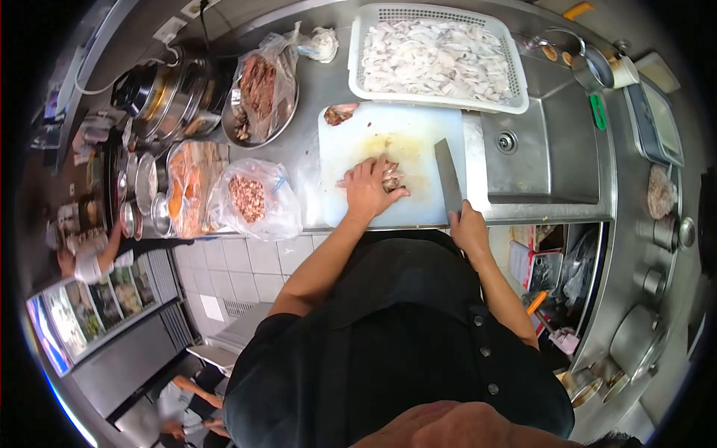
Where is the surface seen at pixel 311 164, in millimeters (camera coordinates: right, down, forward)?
(-162, -181, 636)

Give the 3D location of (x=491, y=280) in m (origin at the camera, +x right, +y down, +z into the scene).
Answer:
(0.257, 0.112, 0.418)

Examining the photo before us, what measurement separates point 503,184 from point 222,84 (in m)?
1.184

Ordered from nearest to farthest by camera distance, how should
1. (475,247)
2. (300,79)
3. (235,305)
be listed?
1. (475,247)
2. (300,79)
3. (235,305)

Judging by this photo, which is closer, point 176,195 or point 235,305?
point 176,195

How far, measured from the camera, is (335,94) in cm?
62.8

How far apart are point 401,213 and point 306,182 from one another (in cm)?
29.3

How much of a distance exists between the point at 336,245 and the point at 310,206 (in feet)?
0.766

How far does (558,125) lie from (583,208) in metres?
0.518

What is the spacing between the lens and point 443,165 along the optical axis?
0.538 m

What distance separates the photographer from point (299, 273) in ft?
1.500

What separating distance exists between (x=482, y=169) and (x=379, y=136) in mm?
304

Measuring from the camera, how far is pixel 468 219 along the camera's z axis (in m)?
0.467

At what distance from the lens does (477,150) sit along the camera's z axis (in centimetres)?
57.2

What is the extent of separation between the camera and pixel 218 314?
2.019 m

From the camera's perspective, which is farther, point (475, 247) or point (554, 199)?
point (554, 199)

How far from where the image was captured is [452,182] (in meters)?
0.518

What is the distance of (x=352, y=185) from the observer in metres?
0.542

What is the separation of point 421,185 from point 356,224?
202 millimetres

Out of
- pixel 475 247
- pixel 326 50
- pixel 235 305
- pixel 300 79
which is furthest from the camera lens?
pixel 235 305

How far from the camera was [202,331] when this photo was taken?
2223 mm

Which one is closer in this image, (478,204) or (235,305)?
(478,204)

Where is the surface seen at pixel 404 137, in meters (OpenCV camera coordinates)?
(0.098, -0.234, 0.569)
